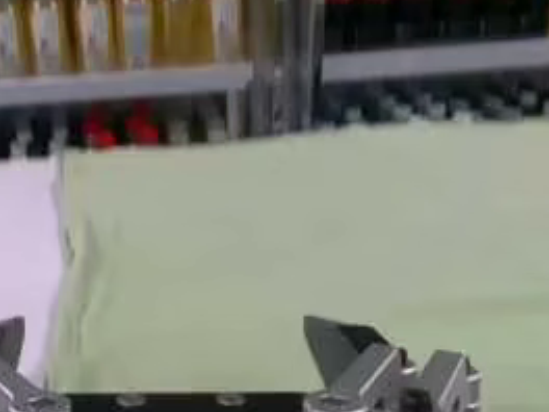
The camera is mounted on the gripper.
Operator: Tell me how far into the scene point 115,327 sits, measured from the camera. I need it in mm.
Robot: 387 millimetres
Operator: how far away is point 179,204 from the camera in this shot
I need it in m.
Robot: 0.523 metres
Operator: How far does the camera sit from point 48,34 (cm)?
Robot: 104.3 centimetres
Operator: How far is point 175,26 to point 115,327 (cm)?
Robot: 80.6 centimetres
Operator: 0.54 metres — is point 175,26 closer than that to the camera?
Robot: no
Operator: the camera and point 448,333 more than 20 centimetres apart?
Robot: yes
